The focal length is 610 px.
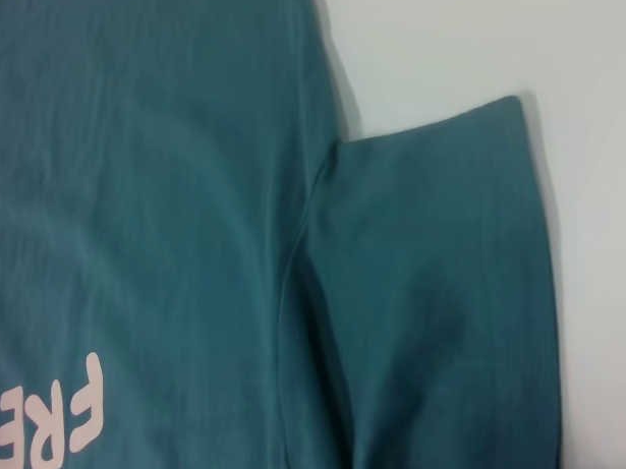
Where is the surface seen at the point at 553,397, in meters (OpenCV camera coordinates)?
(0.075, 0.051, 0.194)

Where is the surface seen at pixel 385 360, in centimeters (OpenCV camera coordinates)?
(2.7, 4.7, 23.0)

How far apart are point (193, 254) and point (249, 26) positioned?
12.6cm

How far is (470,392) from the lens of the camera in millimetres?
209

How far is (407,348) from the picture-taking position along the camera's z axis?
0.740 ft

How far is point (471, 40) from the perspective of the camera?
0.247m

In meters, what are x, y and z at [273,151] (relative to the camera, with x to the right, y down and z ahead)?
(-0.019, -0.040, 0.294)

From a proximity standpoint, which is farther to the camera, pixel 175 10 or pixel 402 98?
pixel 175 10

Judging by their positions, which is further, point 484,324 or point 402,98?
point 402,98

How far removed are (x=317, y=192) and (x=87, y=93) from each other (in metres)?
0.232

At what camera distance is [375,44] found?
0.277 m

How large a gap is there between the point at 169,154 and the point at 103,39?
136 millimetres

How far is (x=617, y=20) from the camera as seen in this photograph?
0.213 metres

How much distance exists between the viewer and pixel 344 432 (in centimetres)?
23.1

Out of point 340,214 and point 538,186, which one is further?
point 340,214

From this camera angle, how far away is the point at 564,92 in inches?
8.56

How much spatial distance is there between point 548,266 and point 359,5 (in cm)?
15.5

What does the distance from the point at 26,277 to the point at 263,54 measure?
220mm

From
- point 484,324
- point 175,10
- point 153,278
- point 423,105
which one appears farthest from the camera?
point 175,10

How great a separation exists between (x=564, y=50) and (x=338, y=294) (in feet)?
0.404

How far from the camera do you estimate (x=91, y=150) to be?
0.401 meters

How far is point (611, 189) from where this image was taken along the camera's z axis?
7.86 inches

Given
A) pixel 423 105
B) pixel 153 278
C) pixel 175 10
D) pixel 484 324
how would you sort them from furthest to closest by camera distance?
pixel 175 10 > pixel 153 278 > pixel 423 105 > pixel 484 324
